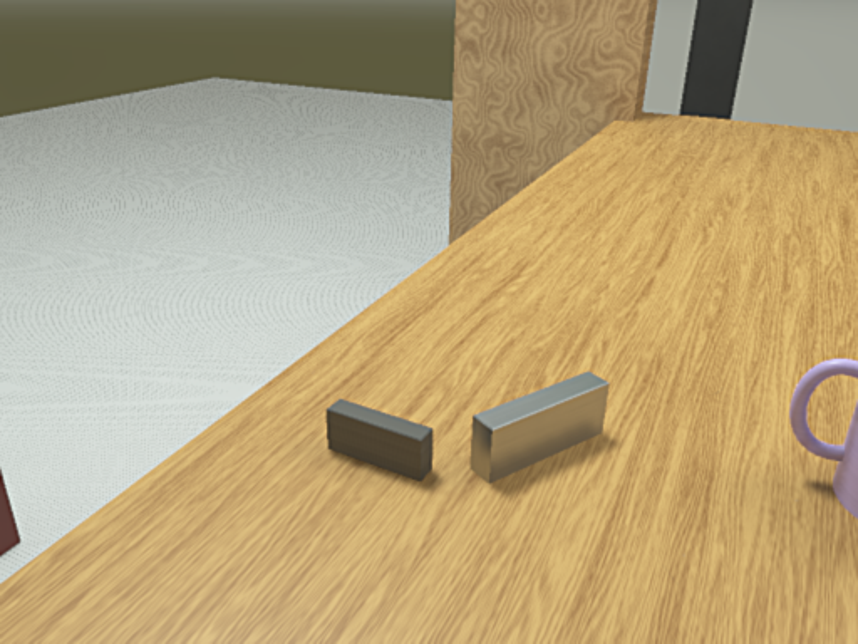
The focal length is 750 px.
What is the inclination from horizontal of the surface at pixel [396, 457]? 90 deg
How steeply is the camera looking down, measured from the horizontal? 26 deg
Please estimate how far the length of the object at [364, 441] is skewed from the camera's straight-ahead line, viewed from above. 62 deg
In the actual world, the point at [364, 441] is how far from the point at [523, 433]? 11 cm
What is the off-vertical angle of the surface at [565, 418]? 0 deg
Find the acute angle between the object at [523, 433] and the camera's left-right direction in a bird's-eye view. 35 deg
